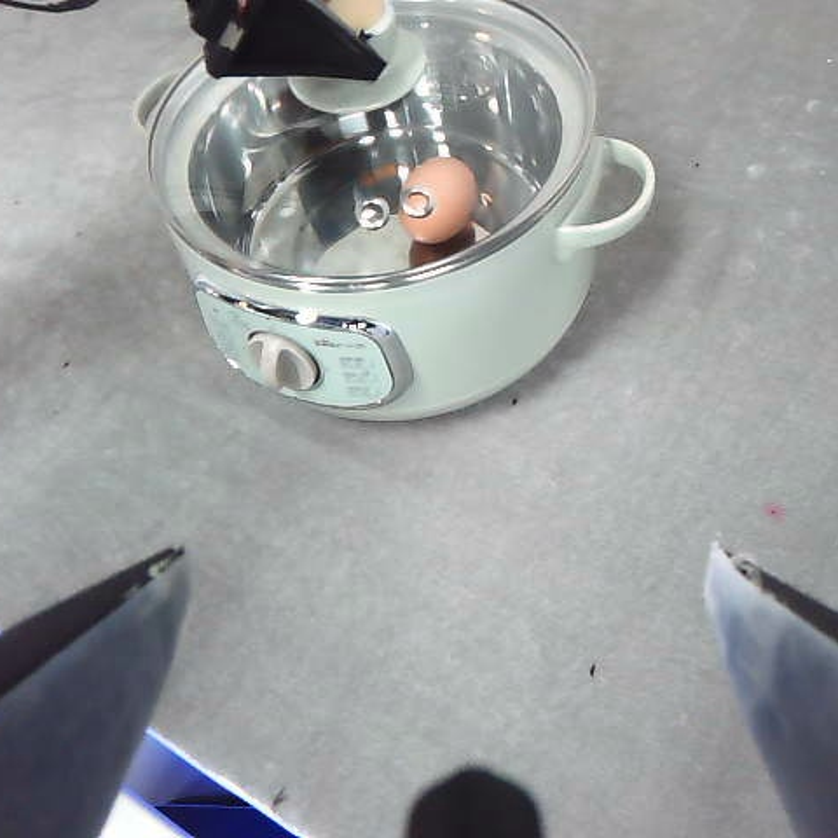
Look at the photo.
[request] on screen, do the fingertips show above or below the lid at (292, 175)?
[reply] Below
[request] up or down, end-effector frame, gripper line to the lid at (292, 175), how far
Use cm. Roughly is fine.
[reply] 3 cm up
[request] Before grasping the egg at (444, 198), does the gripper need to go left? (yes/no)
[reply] Yes
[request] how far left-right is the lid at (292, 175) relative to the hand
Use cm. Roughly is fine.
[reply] 11 cm left
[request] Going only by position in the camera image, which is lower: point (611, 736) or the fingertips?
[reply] Point (611, 736)
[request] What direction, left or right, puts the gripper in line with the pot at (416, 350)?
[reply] Left
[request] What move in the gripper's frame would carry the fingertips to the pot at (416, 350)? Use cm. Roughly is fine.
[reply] 2 cm left; 4 cm down; 27 cm forward
